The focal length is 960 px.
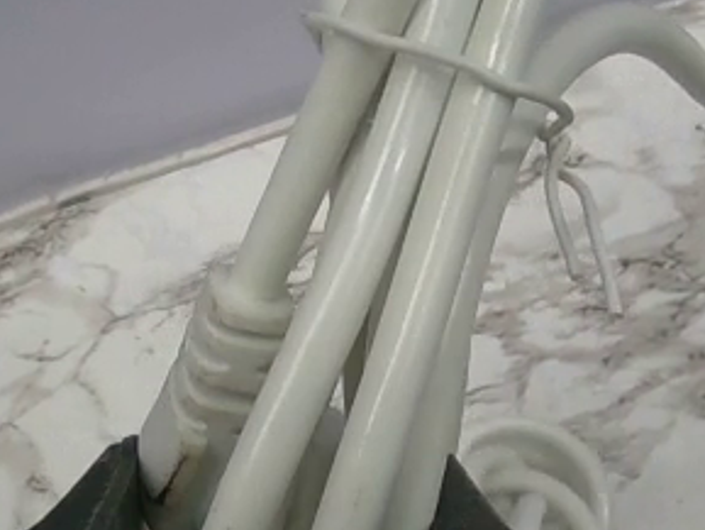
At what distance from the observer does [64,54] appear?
0.475m

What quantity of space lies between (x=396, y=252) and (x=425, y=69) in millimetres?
21

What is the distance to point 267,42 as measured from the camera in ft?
1.684

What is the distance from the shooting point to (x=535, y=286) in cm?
49.9

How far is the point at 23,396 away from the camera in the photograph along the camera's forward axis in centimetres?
50.2

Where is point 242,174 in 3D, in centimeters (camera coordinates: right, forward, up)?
(-6.3, 54.9, 5.0)

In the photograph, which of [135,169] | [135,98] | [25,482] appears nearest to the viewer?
[25,482]

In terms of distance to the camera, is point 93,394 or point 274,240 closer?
point 274,240

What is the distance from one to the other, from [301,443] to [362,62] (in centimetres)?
4.5

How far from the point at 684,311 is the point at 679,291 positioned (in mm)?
11

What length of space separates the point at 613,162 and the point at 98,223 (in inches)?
11.33

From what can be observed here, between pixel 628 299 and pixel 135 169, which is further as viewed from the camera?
pixel 135 169

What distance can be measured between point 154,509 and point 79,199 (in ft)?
1.489

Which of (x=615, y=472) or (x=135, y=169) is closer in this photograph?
(x=615, y=472)

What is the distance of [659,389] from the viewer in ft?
1.533

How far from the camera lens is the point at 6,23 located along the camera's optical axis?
447 mm

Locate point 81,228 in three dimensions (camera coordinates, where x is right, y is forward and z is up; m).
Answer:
(-0.154, 0.545, 0.020)

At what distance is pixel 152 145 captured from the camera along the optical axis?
0.557 meters

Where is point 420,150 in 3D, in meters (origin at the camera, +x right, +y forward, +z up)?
(0.008, 0.114, 0.013)

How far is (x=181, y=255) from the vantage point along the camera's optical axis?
0.530m

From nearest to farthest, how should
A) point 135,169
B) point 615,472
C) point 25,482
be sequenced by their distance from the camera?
point 615,472, point 25,482, point 135,169

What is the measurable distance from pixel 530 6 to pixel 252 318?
50 mm

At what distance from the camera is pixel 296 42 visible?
20.49 inches
